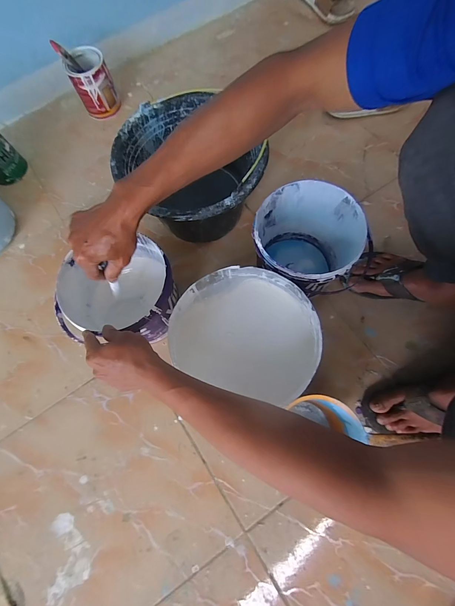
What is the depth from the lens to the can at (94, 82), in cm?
77.4
